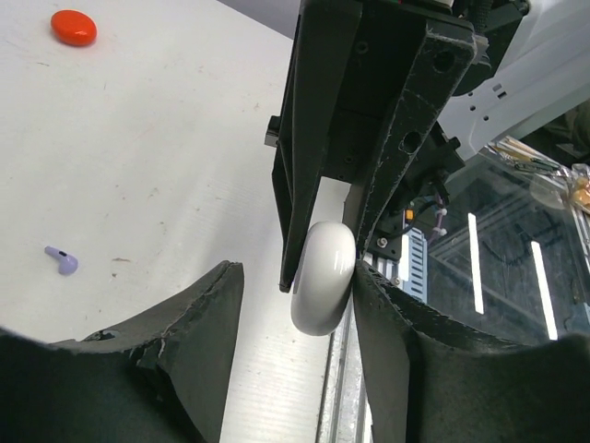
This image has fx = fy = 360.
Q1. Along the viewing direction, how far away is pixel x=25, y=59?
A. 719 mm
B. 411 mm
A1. B.

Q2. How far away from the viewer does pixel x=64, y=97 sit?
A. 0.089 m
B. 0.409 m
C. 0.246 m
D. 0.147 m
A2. B.

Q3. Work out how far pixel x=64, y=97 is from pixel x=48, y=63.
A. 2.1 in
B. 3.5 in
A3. A.

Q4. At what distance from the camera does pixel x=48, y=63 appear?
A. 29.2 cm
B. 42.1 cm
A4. B.

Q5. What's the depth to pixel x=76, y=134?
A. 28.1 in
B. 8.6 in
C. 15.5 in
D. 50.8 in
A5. C.

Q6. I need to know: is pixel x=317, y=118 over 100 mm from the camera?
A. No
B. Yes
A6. B.

